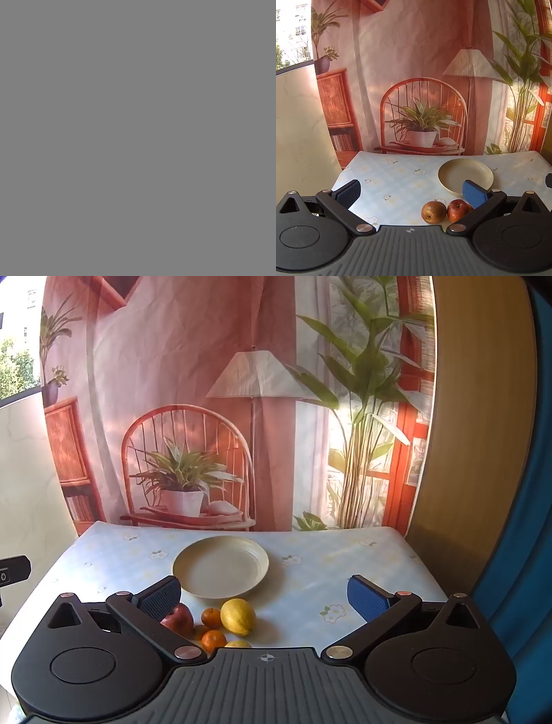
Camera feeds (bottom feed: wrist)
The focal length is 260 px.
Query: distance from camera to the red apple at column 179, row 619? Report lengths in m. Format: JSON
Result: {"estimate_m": 0.351}
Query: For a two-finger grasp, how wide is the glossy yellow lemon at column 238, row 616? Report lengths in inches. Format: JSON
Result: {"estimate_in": 2.3}
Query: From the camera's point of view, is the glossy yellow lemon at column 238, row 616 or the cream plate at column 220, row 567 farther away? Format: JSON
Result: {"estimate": "cream plate"}
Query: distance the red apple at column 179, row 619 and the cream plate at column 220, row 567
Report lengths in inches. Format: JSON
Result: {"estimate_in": 7.4}
